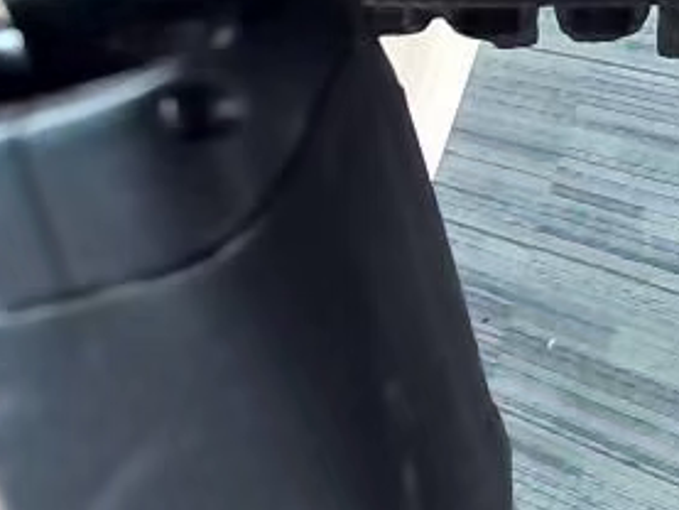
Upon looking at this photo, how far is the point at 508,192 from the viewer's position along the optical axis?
66.5 cm

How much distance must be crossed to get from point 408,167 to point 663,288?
0.566 metres

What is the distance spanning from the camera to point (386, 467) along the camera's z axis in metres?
0.069

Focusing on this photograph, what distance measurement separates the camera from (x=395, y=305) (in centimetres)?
7.0

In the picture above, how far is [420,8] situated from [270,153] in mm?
50

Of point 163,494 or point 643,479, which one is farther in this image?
point 643,479

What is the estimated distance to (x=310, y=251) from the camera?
0.061 metres

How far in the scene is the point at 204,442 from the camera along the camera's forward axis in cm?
6.3

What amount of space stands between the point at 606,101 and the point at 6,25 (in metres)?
0.623

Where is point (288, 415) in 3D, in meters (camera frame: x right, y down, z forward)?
(-0.004, 0.013, 0.063)

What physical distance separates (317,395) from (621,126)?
0.610 meters

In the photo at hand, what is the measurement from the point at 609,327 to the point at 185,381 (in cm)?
59.2

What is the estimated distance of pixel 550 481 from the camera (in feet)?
2.044

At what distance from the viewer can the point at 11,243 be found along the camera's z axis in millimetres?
58

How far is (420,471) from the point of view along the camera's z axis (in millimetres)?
72

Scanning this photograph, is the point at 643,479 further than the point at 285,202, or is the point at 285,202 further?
the point at 643,479

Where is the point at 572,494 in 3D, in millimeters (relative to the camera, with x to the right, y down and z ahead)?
(192, 198, 611)

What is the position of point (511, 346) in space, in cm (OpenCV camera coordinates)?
(15.1, 8.3, 65.1)

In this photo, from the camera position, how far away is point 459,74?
0.705m
